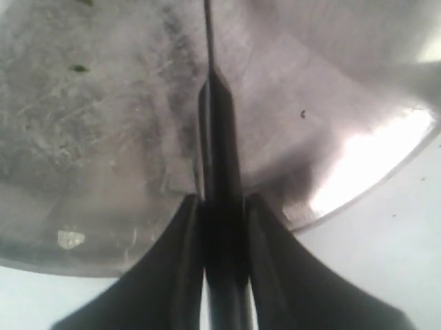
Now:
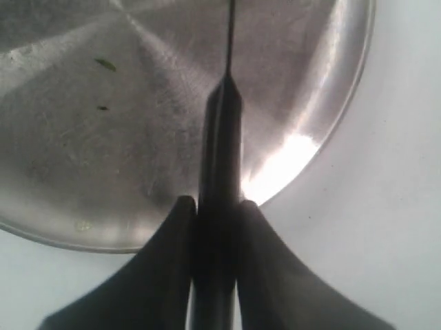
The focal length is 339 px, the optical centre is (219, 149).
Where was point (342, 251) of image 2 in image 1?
[410, 259]
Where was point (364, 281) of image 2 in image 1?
[430, 294]
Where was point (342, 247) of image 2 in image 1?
[411, 254]
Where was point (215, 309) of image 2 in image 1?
moved
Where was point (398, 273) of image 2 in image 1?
out of view
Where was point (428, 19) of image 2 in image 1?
out of view
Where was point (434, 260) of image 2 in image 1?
out of view
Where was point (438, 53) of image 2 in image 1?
out of view
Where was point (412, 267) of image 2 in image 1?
out of view
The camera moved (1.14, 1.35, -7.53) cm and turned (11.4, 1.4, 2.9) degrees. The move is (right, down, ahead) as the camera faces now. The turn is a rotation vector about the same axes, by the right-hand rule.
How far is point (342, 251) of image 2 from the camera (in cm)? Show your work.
In image 1: (410, 259)
Lens distortion: small
Corrected for the turn = (410, 259) rotated by (-11.4, -1.4, -2.9) degrees = (423, 327)
Disparity in x = 423 - 342 = 81 px
Pixels from centre = 423 - 219 = 204 px
Depth = (focal length * move right - pixels from centre * move ahead) / disparity = (339 * 1.14 - 204 * (-7.53)) / 81 = (386.46 - (-1536.12)) / 81 = 1922.58 / 81 = 23.7 cm
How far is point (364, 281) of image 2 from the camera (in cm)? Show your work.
In image 1: (430, 294)
Lens distortion: small
Corrected for the turn = (430, 294) rotated by (-11.4, -1.4, -2.9) degrees = (451, 367)
Disparity in x = 451 - 364 = 87 px
Pixels from centre = 451 - 219 = 232 px
Depth = (focal length * move right - pixels from centre * move ahead) / disparity = (339 * 1.14 - 232 * (-7.53)) / 87 = (386.46 - (-1746.96)) / 87 = 2133.42 / 87 = 24.5 cm
